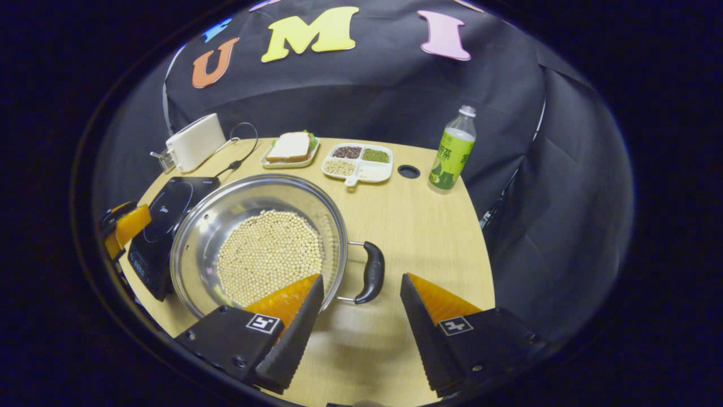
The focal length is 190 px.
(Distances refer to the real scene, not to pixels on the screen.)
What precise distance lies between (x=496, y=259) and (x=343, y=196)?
0.848 m

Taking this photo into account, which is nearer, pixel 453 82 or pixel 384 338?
pixel 384 338

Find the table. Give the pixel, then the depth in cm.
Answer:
[429, 226], 31.2 cm

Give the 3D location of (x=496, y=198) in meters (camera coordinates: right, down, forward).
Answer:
(0.680, -0.056, 0.746)

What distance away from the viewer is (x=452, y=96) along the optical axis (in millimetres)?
453

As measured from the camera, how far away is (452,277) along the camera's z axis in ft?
0.788

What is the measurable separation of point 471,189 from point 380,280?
2.488 feet

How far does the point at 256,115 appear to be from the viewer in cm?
55.5

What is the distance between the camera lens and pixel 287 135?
472 millimetres

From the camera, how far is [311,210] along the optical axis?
0.264 metres

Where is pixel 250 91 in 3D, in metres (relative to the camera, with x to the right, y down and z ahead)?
(-0.437, -0.510, 0.460)

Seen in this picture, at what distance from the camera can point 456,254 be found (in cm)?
26.9

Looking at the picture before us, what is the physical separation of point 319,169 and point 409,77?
0.456 metres

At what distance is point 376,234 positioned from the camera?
0.297m

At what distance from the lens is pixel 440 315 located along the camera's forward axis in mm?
78

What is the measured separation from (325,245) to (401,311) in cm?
14.8

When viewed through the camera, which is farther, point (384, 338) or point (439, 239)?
point (439, 239)

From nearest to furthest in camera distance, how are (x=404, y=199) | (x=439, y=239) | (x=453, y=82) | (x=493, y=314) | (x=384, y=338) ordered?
(x=493, y=314) < (x=384, y=338) < (x=439, y=239) < (x=404, y=199) < (x=453, y=82)

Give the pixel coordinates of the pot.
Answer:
(203,237)
